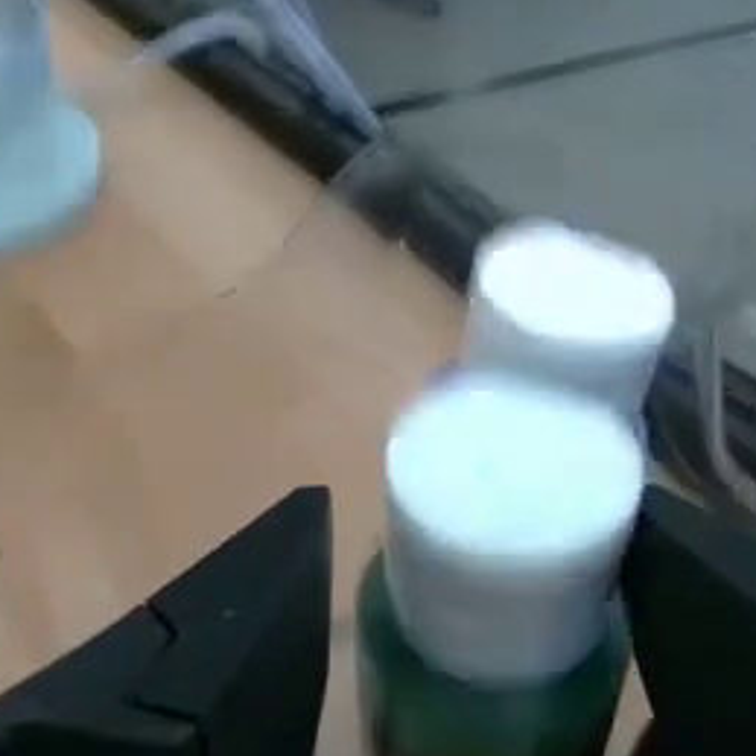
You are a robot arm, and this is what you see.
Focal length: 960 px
Width-wise, the white cap near 515,456 comes in at 23 millimetres.
The z-distance from the camera to the white cap near 515,456 is 95 millimetres.
